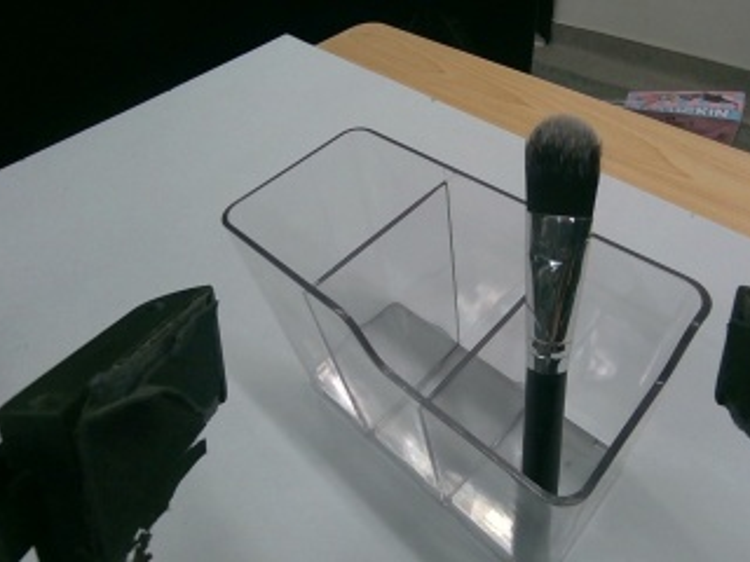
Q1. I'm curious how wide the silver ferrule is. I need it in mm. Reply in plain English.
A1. Probably around 13 millimeters.

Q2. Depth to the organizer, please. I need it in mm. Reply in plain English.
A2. About 154 millimeters from the camera.

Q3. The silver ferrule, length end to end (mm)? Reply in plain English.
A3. Roughly 44 millimeters at its longest.

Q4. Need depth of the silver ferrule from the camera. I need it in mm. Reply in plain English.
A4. That's 133 millimeters.

